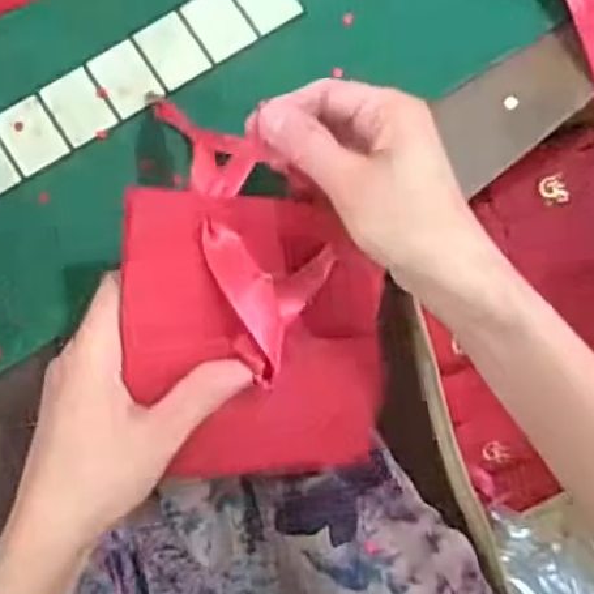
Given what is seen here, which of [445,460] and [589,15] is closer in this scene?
[589,15]

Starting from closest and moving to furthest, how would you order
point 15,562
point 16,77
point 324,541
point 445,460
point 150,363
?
1. point 15,562
2. point 150,363
3. point 16,77
4. point 324,541
5. point 445,460

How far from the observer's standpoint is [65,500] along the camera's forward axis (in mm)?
346

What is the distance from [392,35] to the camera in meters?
0.47

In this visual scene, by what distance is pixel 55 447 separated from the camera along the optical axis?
13.82 inches

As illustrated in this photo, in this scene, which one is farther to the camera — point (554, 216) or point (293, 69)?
point (554, 216)

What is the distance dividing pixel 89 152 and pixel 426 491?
475 mm

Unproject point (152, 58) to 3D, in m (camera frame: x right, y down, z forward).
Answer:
(-0.082, -0.135, 0.458)

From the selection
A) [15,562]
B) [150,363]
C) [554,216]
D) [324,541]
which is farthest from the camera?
[554,216]

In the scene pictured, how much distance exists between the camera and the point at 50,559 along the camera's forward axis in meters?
0.34

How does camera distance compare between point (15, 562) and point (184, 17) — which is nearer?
point (15, 562)

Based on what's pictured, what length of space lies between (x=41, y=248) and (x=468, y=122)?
0.25 m

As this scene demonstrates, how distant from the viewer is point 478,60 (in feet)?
1.55

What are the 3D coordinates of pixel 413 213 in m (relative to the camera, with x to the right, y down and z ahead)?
(0.052, -0.037, 0.366)

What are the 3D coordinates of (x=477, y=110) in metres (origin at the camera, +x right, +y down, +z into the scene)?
(0.103, -0.107, 0.473)

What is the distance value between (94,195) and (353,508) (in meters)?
0.24

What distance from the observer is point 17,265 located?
434 mm

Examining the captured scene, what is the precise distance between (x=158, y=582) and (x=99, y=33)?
327 millimetres

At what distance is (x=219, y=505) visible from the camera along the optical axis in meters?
0.52

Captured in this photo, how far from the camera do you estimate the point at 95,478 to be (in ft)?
1.16

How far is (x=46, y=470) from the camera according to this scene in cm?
34.8

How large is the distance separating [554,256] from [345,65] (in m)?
0.54

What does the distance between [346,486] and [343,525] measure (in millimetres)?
25
